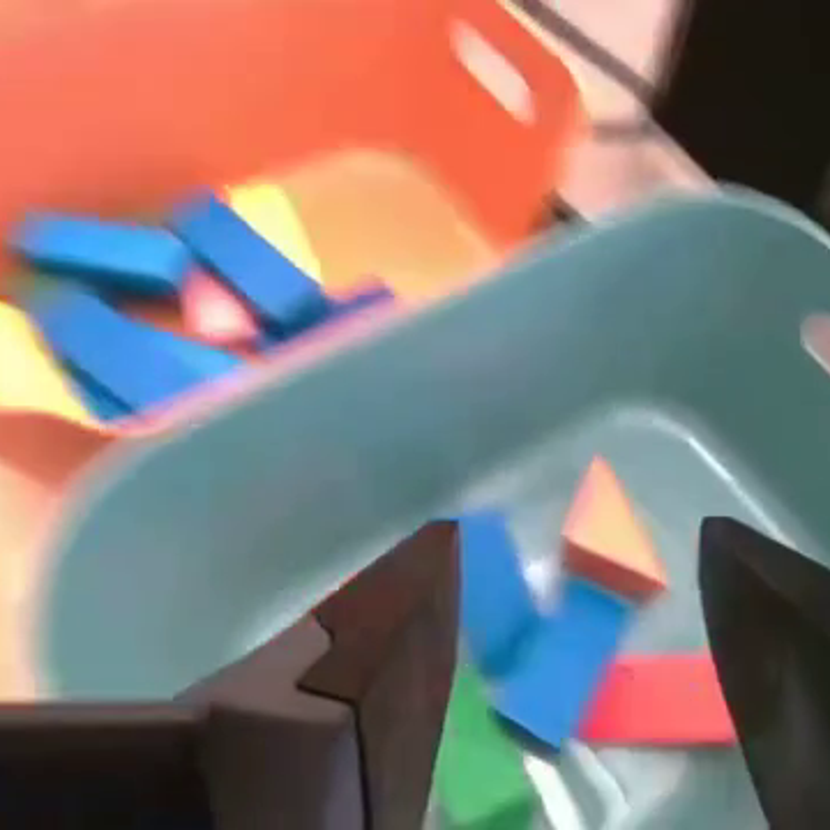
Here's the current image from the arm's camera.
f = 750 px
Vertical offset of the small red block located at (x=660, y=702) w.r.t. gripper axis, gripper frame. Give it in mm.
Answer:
down by 141
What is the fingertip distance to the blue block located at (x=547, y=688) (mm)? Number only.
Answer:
178
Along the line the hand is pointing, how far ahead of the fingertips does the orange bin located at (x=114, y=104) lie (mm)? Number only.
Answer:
271
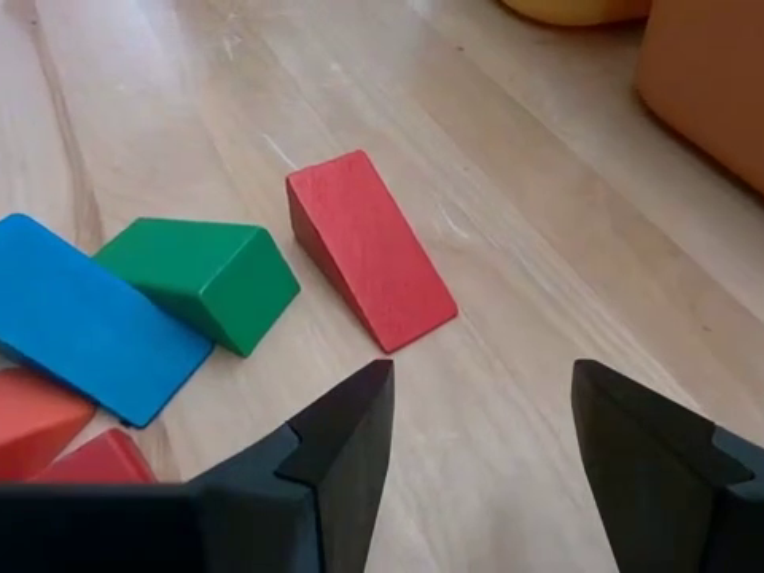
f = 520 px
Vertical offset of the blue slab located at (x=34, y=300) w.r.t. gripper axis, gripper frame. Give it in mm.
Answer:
up by 7
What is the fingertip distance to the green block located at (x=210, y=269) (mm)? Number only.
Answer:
82
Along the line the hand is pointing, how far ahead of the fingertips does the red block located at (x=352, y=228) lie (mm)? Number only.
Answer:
64
